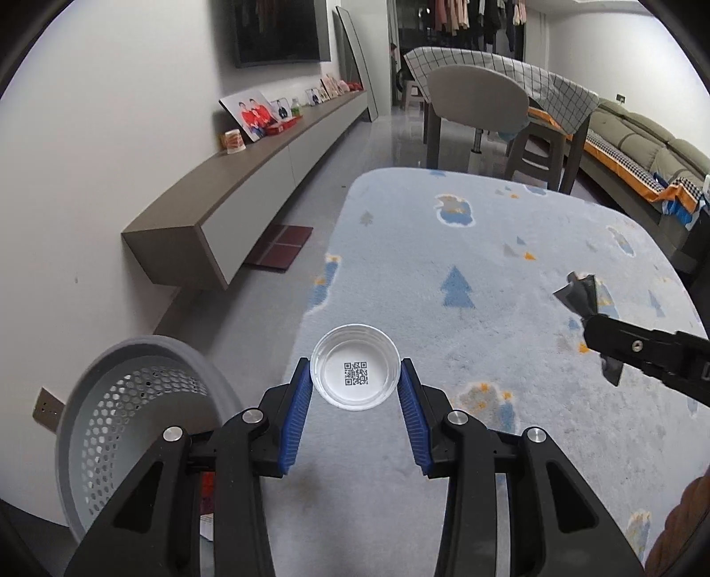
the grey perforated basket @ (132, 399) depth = 22.8 cm
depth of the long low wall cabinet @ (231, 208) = 60.1 cm
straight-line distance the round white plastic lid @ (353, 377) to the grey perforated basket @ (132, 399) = 29.9 cm
